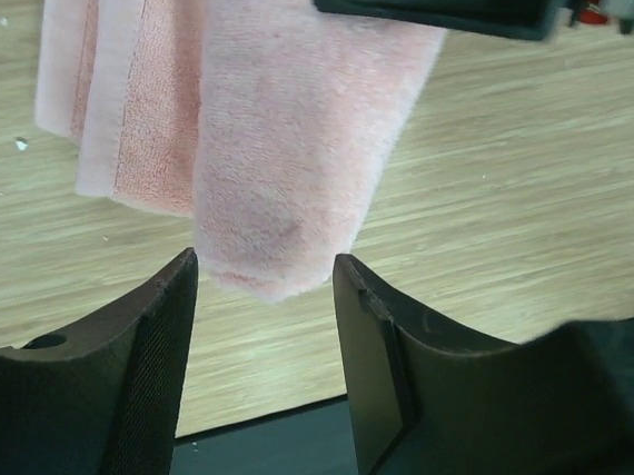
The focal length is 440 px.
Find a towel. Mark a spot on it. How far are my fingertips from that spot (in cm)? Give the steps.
Where the fingertips would meet: at (269, 264), depth ≈ 14.9 cm
Towel: at (247, 110), depth ≈ 17.1 cm
Ahead = object depth − fingertip depth = 17.1 − 14.9 = 2.2 cm
Right of the fingertips ≈ -0.9 cm
Down from the fingertips ≈ -5.7 cm
Total distance = √(ahead² + right² + down²) = √(2.2² + (-0.9)² + (-5.7)²) = 6.2 cm
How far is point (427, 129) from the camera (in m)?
0.24
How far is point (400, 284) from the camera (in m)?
0.28
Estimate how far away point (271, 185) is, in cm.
17.9
